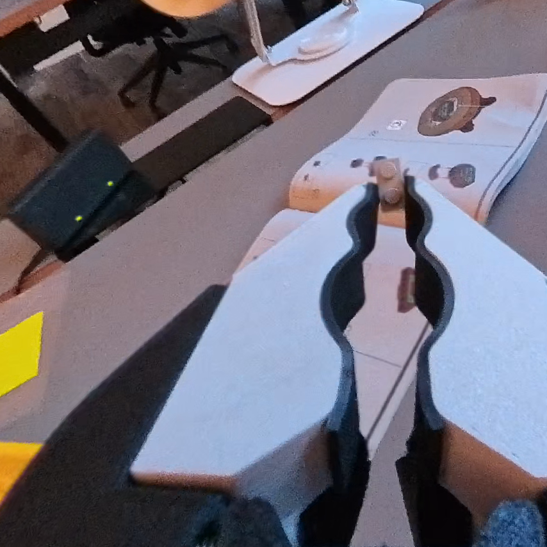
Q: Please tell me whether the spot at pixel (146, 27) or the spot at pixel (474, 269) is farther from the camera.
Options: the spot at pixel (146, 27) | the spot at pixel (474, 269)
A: the spot at pixel (146, 27)
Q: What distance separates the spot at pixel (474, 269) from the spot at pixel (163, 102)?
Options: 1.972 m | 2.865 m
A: 2.865 m
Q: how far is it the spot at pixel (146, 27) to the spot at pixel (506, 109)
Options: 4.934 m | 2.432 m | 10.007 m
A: 2.432 m
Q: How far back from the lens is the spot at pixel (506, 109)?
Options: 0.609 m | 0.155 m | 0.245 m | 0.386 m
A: 0.386 m
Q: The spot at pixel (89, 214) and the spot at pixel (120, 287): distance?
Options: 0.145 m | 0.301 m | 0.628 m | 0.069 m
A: 0.145 m
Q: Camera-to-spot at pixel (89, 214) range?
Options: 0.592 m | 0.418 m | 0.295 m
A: 0.592 m
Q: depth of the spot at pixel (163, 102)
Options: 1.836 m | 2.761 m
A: 2.761 m
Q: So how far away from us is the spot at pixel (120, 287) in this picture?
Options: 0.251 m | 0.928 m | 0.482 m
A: 0.482 m
